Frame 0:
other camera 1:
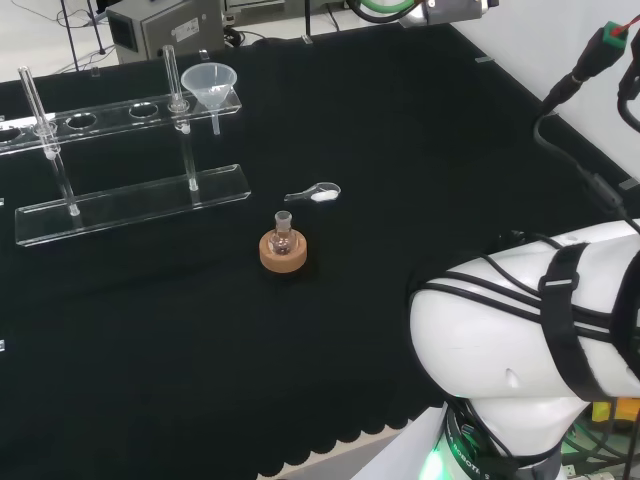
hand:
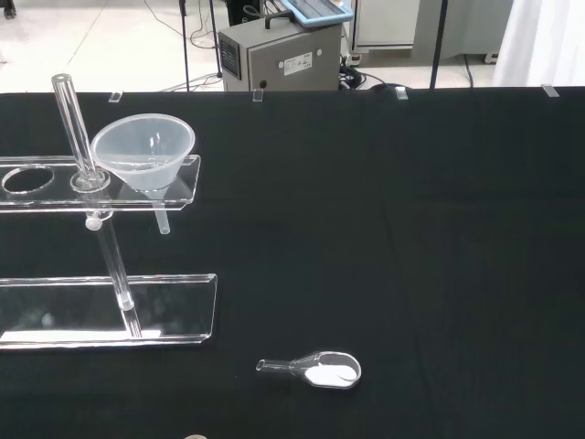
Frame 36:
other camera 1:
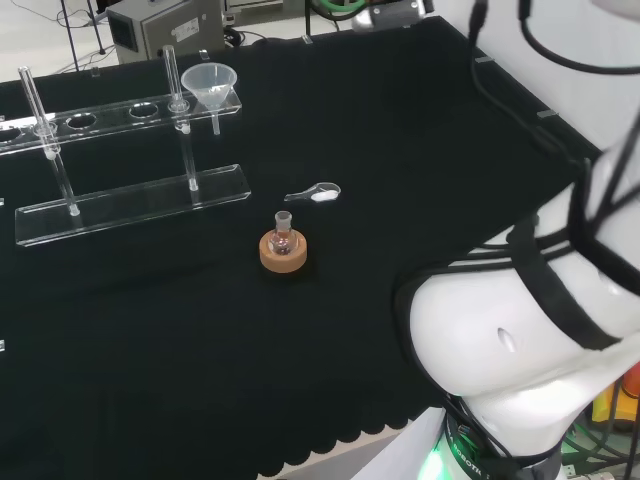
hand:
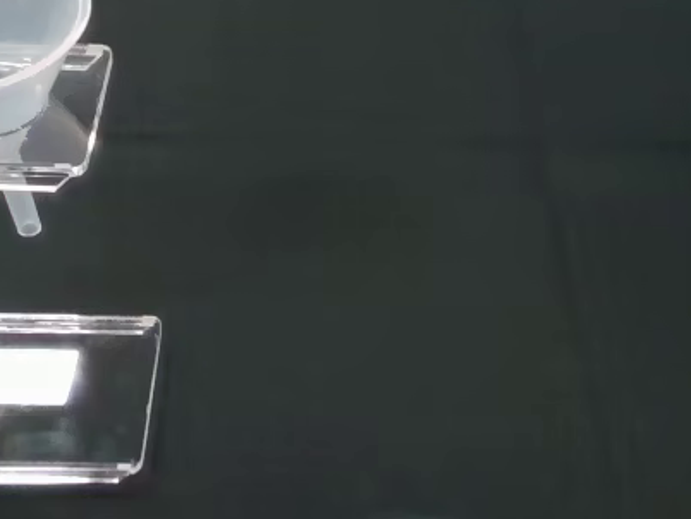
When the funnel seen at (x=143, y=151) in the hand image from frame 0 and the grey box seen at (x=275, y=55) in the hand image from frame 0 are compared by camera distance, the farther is the grey box.
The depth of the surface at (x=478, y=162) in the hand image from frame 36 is 65.9 cm.
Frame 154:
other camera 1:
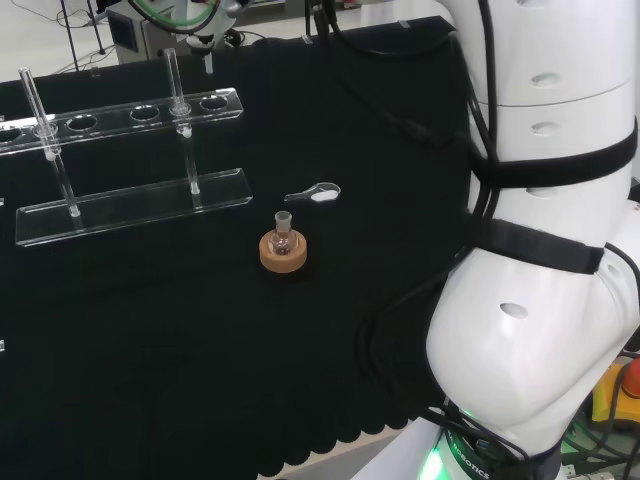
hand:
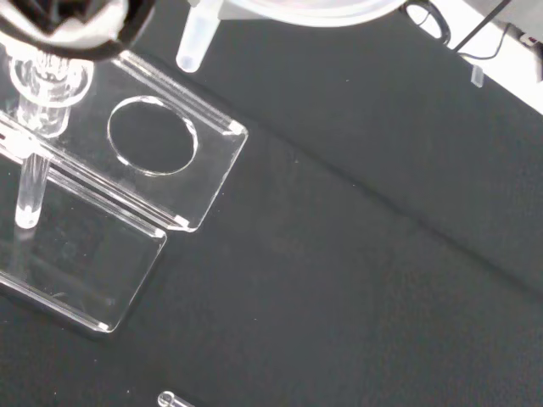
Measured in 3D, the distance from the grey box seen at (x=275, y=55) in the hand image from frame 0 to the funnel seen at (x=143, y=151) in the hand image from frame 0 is 125.5 cm.
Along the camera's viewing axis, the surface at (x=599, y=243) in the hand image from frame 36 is 61.2 cm out.
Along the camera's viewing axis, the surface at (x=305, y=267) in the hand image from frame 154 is 50.8 cm out.
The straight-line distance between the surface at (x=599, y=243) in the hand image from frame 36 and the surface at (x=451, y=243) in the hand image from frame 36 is 8.6 cm.
